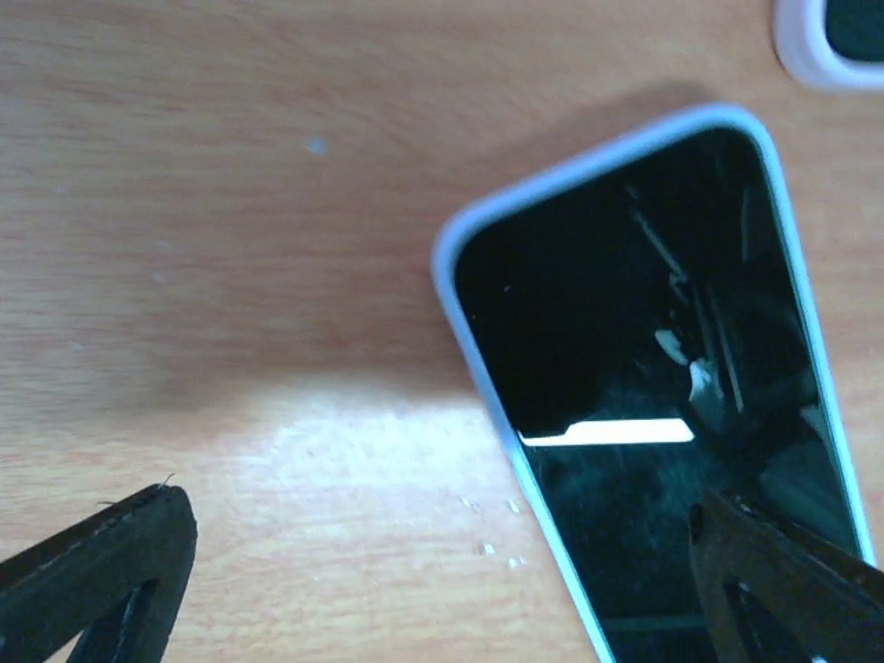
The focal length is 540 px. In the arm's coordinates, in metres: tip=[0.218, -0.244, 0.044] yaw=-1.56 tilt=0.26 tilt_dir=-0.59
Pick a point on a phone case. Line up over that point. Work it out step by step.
Phone case: pixel (450, 271)
Going straight down, the gripper lands at: (420, 431)
Offset right in the image ≈ 0.006 m
Offset up in the image ≈ 0.040 m
Image right, in the arm's axes = (cos(yaw), sin(yaw)) = (cos(-1.56), sin(-1.56)) = (0.011, -1.000)
Image up, in the arm's axes = (-sin(yaw), cos(yaw)) = (1.000, 0.011)
Move = offset right × image right + offset up × image up = 0.006 × (0.011, -1.000) + 0.040 × (1.000, 0.011) = (0.040, -0.006) m
Target = tip + move = (0.218, -0.244) + (0.040, -0.006) = (0.258, -0.250) m
Distance to move = √(0.040² + (-0.006)²) = 0.040 m
Lined up before moving (within 0.02 m)? 0.040 ≥ 0.02, so no
